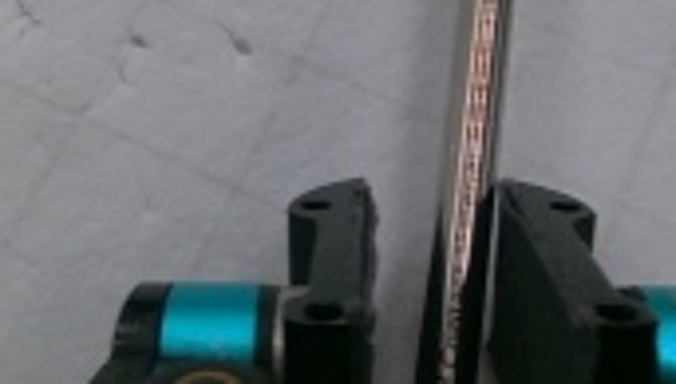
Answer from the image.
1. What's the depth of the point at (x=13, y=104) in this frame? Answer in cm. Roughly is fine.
about 12 centimetres
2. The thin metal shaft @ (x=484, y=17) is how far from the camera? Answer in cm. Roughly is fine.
about 10 centimetres
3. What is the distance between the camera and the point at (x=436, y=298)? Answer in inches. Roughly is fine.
about 4 inches
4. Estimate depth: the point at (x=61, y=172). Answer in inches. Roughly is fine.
about 5 inches
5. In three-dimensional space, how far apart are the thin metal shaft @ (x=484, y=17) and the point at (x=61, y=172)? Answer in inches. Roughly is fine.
about 2 inches
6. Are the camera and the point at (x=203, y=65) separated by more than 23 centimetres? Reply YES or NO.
NO
